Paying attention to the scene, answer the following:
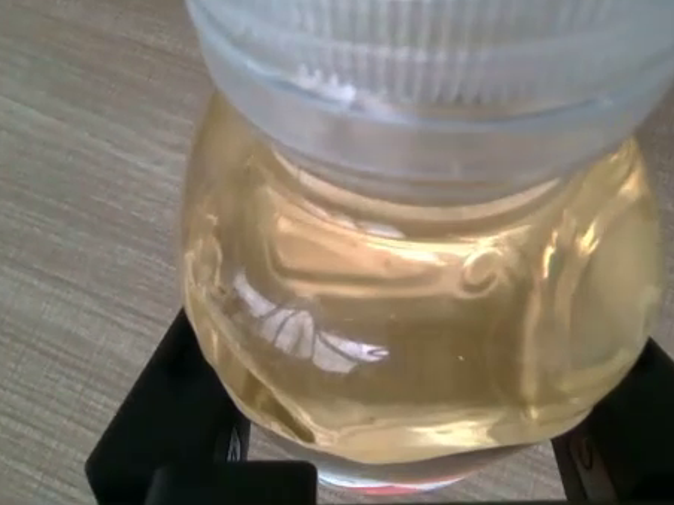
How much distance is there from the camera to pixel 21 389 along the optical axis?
0.651 feet

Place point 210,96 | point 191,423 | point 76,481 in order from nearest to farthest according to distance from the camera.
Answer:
1. point 191,423
2. point 76,481
3. point 210,96

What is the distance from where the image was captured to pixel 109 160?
22.3cm

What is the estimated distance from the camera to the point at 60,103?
0.765 feet

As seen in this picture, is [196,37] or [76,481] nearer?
[76,481]

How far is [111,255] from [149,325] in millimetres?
36

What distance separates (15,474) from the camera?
19.0 cm

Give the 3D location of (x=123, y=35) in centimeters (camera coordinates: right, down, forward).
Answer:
(-10.6, -10.8, 24.1)

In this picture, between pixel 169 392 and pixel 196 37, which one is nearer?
pixel 169 392

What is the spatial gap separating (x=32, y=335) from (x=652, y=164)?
0.889 ft

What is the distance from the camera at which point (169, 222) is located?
0.21 metres

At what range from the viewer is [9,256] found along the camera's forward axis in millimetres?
214

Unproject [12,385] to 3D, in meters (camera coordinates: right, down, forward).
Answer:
(-0.132, 0.054, 0.199)

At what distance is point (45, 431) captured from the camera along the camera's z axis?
0.19m

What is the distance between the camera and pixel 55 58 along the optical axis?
24.0 centimetres

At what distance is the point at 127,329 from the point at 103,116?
0.10 metres

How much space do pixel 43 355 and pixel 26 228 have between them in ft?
0.19

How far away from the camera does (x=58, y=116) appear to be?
23.1 centimetres

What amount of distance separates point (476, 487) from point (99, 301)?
166mm

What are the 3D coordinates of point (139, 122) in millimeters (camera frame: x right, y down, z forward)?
(-92, -60, 227)

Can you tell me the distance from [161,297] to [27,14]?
6.68 inches

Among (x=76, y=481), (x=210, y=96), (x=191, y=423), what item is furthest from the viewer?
(x=210, y=96)

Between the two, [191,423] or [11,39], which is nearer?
[191,423]
